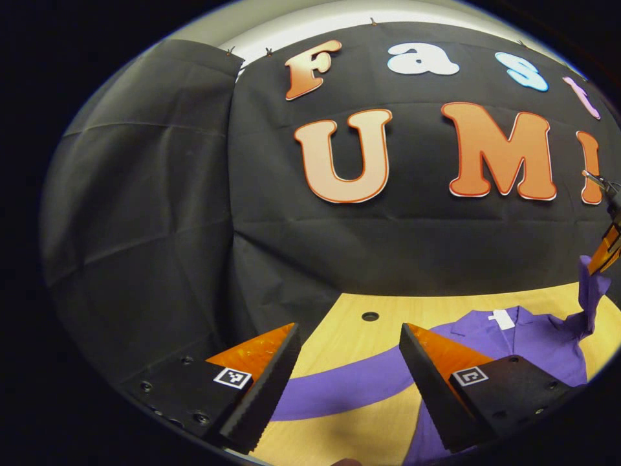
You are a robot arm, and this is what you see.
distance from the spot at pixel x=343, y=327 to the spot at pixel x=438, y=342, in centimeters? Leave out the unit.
50.5
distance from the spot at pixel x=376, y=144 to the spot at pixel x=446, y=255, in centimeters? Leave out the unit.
46.2
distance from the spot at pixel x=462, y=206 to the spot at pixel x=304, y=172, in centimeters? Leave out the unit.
53.0
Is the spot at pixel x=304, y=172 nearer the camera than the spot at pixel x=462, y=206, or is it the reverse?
spot at pixel x=462, y=206
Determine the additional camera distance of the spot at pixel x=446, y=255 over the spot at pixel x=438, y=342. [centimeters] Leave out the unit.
46.7
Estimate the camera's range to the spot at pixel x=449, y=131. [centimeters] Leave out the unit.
41.6
